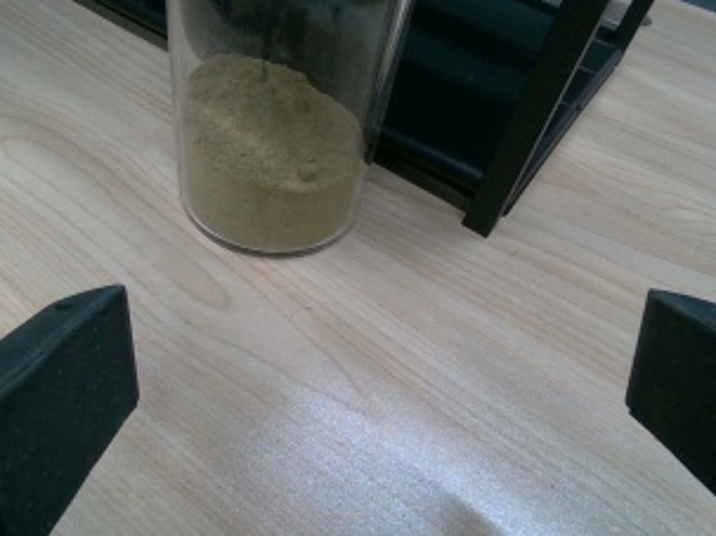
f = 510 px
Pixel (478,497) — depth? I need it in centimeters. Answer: 8.6 cm
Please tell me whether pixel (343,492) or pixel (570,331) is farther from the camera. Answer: pixel (570,331)
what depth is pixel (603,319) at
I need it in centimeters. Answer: 11.7 cm
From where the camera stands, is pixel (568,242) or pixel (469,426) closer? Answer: pixel (469,426)
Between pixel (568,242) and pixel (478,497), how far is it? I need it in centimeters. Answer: 7.2 cm
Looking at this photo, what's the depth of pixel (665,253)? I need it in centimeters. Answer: 13.6 cm
